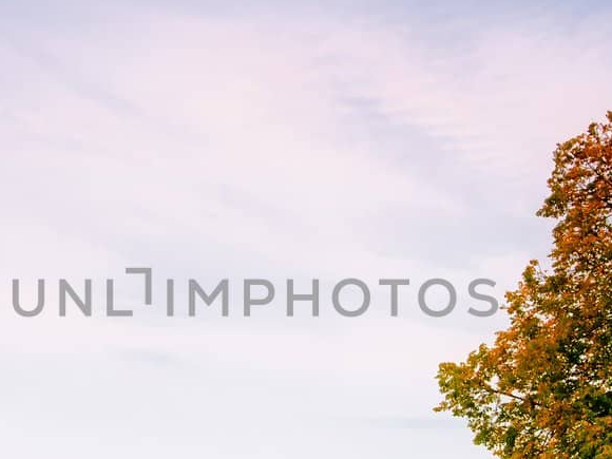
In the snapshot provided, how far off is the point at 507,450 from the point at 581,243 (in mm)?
6995

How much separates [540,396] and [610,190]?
6.85m

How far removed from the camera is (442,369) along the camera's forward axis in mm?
33286

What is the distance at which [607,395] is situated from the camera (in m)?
30.4

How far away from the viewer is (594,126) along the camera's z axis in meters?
32.8

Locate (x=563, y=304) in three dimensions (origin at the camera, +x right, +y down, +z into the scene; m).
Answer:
(8.00, 2.39, 31.53)

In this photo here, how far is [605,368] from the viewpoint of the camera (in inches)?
1208

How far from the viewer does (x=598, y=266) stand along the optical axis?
31.6 meters

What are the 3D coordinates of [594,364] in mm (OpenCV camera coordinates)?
(8777, 4177, 30846)

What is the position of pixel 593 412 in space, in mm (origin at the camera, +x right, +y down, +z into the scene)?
(8573, 5512, 30137)

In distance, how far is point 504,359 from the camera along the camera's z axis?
107ft

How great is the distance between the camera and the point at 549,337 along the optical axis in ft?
101

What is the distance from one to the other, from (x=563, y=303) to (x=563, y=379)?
2.36 metres

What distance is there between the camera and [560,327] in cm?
3088

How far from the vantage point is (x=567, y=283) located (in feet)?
105
